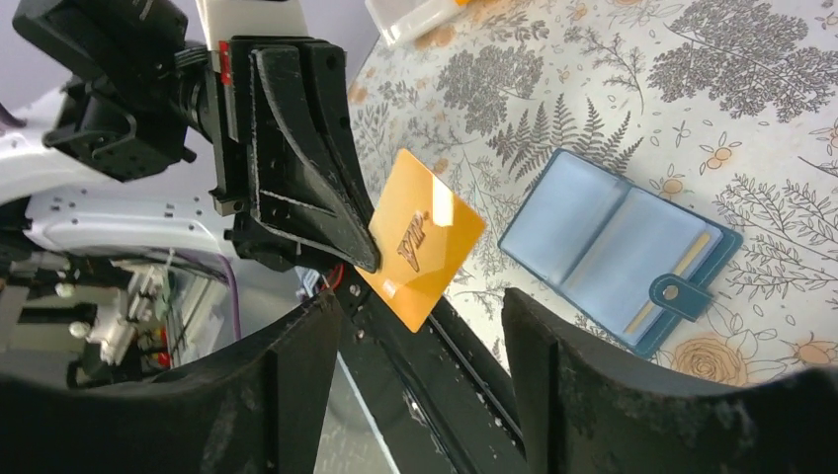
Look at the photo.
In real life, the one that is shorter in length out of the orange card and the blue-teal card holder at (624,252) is the orange card.
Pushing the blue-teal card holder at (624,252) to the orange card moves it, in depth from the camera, closer
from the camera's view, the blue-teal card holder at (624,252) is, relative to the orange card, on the right.
